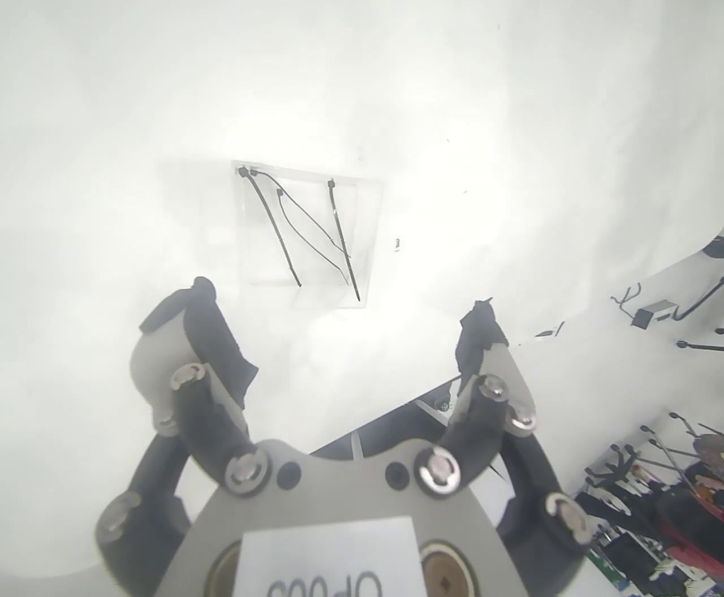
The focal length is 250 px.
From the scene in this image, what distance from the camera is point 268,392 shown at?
10.08 inches

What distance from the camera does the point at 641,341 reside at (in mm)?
1901

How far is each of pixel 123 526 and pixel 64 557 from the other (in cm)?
37.9

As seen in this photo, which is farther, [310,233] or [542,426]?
[542,426]

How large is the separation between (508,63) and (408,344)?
0.856ft

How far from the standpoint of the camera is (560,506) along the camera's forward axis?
6.5cm

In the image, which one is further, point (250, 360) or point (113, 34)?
point (250, 360)

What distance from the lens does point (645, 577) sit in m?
2.919

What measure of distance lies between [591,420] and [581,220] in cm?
294.0

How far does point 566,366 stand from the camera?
67.71 inches

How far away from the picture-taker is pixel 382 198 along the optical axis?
8.35 inches

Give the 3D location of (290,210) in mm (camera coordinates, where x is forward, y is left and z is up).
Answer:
(194, 45, 66)

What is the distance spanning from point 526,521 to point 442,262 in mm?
218

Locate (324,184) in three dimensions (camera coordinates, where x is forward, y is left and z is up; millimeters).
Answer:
(195, 18, 87)

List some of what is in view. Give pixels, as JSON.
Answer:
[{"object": "small clear tray", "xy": [258, 248]}]

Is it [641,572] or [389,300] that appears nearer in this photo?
[389,300]

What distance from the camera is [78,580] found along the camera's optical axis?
273 mm

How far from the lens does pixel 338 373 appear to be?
27.3 cm
